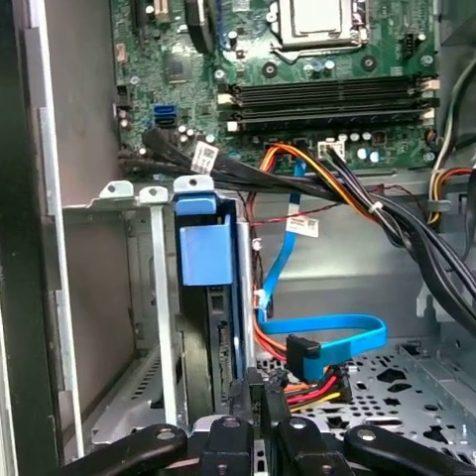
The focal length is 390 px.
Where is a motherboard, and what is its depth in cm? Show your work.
Pixel: (240, 76)
Endpoints: (117, 84), (438, 84)
Span in the image = 438 - 117 = 321 px
True span: about 23.7 cm
Distance = focal length * true span / span in the image = 390 * 23.7 / 321 = 28.8 cm
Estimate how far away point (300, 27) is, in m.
0.291
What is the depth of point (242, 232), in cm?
18.1
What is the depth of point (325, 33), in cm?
29.1
